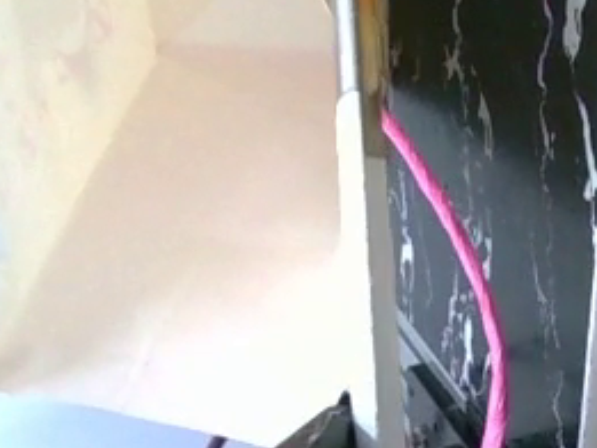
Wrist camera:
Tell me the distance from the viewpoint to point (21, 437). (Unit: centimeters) ~73.7 cm
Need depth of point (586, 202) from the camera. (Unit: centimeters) ~29.9 cm
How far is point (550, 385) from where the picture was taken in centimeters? ~35.3 cm
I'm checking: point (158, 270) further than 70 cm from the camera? No
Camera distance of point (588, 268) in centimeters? ~30.6 cm
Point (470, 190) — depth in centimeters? ~40.3 cm
